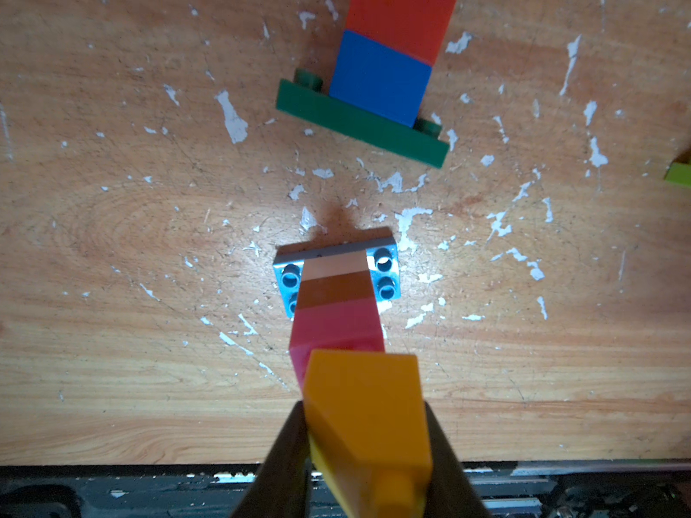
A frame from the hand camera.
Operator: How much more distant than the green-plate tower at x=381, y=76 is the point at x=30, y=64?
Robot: 2 cm
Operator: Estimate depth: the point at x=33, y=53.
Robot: 12 cm
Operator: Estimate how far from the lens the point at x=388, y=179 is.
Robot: 14 cm
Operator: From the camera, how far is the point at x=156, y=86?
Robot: 12 cm
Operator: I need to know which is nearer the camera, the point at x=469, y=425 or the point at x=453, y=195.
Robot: the point at x=453, y=195
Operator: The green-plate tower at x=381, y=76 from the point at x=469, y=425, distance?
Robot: 24 cm
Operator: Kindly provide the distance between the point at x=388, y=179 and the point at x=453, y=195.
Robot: 4 cm
